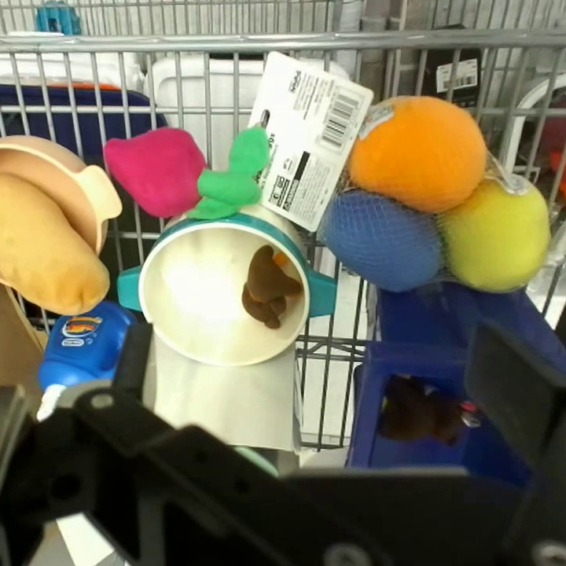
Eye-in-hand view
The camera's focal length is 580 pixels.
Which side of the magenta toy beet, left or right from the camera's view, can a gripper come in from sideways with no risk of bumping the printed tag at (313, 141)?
left
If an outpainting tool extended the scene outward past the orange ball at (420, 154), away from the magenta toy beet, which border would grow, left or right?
right
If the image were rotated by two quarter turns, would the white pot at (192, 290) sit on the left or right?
right
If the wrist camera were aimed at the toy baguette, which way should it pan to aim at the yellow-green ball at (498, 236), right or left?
right
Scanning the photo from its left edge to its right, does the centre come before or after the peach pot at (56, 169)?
after
